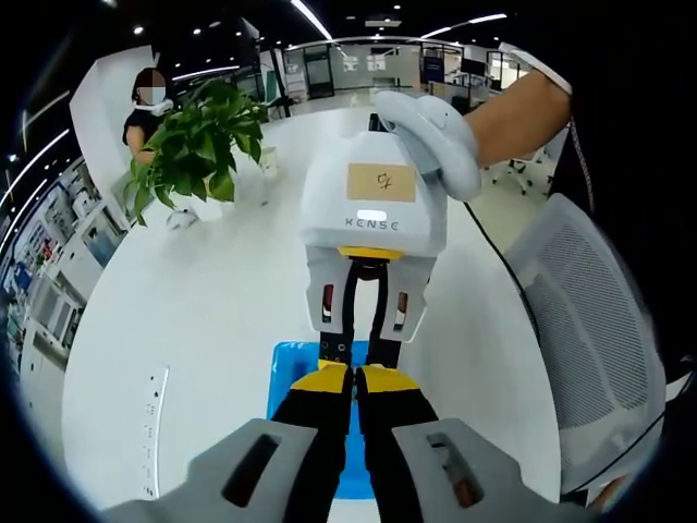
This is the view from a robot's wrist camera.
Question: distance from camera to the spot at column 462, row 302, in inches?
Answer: ~12.0 in

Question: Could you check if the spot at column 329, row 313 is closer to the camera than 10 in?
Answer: yes

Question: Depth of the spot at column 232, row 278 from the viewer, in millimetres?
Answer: ~377 mm

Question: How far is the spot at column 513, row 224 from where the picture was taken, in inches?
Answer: ~57.2 in

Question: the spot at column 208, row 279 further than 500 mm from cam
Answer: no

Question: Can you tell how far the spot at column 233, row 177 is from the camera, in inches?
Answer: ~16.6 in

